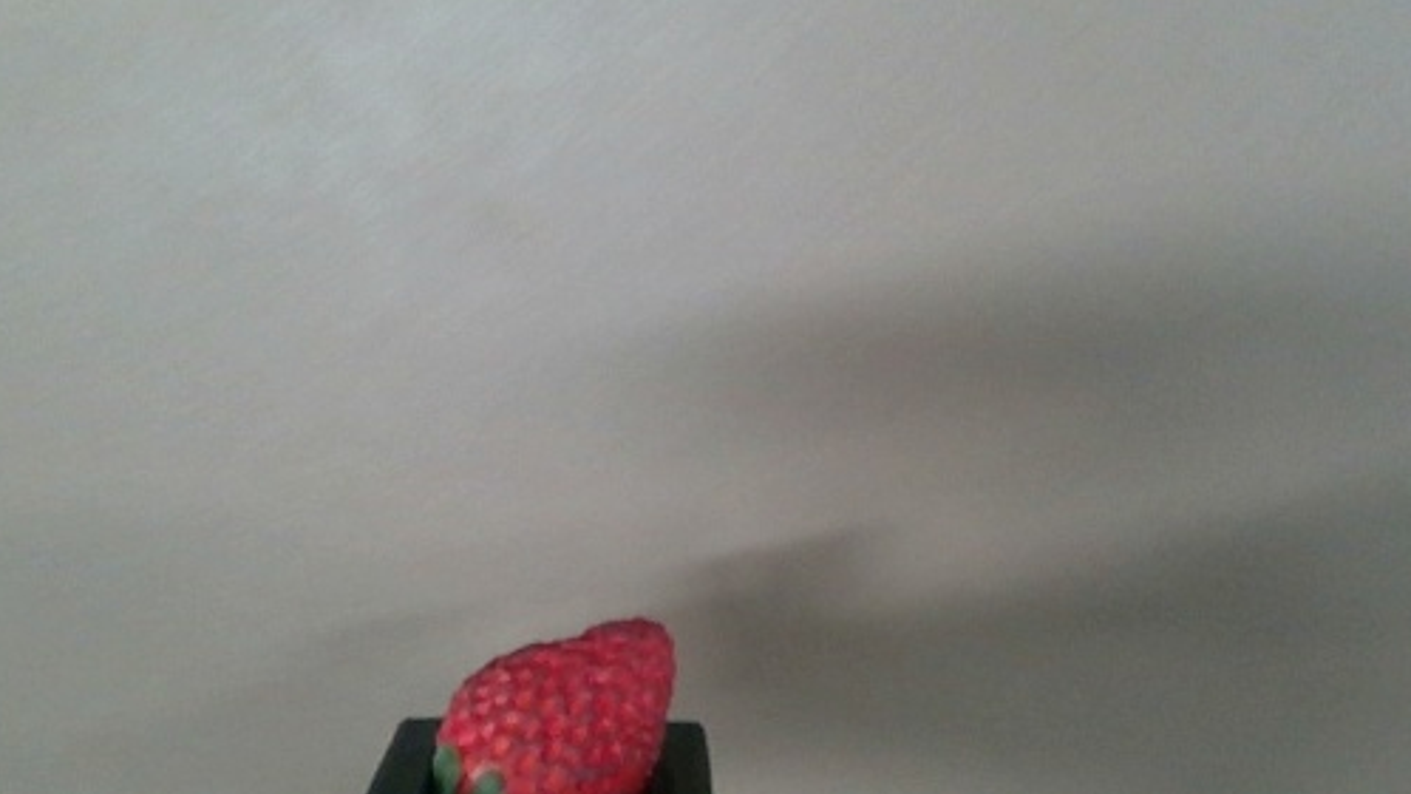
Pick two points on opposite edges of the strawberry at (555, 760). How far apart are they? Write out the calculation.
Actual size ~ 2.7 cm
Edges: (436, 740), (651, 777)
Size in pixels = sqrt((651 - 436)**2 + (777 - 740)**2) = 218 px
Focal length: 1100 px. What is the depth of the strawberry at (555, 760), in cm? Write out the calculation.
Distance from the camera = focal length * actual size / size in pixels = 1100 * 2.7 / 218 = 13.6 cm
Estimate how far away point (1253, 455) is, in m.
0.20
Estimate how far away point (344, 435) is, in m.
0.23
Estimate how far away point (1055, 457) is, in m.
0.21
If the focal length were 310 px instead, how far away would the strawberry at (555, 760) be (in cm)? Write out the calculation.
Distance from the camera = focal length * actual size / size in pixels = 310 * 2.7 / 218 = 3.8 cm
